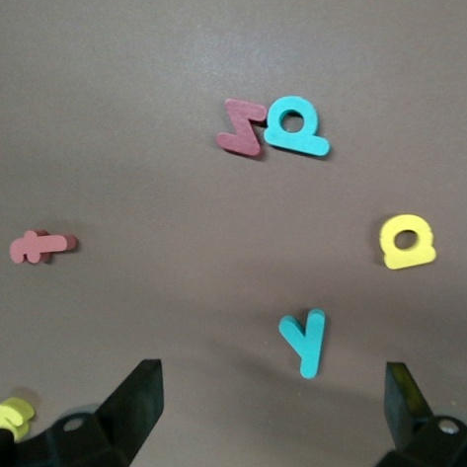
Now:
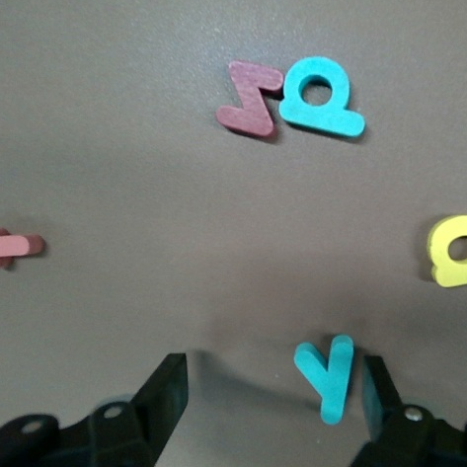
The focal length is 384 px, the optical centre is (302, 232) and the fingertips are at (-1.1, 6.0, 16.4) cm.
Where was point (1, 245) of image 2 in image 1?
[44, 243]
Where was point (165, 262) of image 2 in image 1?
[175, 254]
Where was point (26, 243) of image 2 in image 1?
[64, 241]
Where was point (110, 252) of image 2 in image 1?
[131, 247]
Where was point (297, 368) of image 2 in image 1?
[282, 335]
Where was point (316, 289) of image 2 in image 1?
[295, 274]
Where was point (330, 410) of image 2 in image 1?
[307, 367]
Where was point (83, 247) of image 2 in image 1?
[109, 244]
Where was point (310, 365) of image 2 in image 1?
[292, 332]
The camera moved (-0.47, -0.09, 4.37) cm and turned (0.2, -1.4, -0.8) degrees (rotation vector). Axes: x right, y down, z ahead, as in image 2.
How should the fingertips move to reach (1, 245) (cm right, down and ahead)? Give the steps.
Match in image 1: (44, 243)
Lens distortion: small
With the camera's turn undone = (44, 243) rotated by (-0.2, 1.4, 0.8) degrees = (57, 241)
Shift in x = 57 - 1 = 56 px
Pixels from centre = 57 - 302 = -245 px
Depth = (focal length * move right - pixels from centre * move ahead) / shift = (384 * (-0.47) - (-245) * 4.37) / 56 = (-180.48 - (-1070.65)) / 56 = 890.17 / 56 = 15.9 cm
Right of the camera ~ -12.7 cm
Down from the camera ~ 0.5 cm
From the fingertips = (right, down, depth) - fingertips = (-12.7, 0.5, 15.9) - (-1.1, 6.0, 16.4) = (-11.6, -5.5, -0.5) cm
Between the fingers? no
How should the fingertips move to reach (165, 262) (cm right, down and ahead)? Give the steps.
Match in image 1: (175, 254)
Lens distortion: small
With the camera's turn undone = (175, 254) rotated by (-0.2, 1.4, 0.8) degrees = (185, 253)
Shift in x = 185 - 165 = 20 px
Pixels from centre = 185 - 302 = -117 px
Depth = (focal length * move right - pixels from centre * move ahead) / shift = (384 * (-0.47) - (-117) * 4.37) / 20 = (-180.48 - (-511.29)) / 20 = 330.81 / 20 = 16.5 cm
Right of the camera = (x - centre x) * depth / focal length = (165 - 302) * 16.5 / 384 = -5.9 cm
Down from the camera = (y - centre y) * depth / focal length = (262 - 232) * 16.5 / 384 = 1.3 cm
From the fingertips = (right, down, depth) - fingertips = (-5.9, 1.3, 16.5) - (-1.1, 6.0, 16.4) = (-4.8, -4.7, 0.1) cm
Between the fingers? no
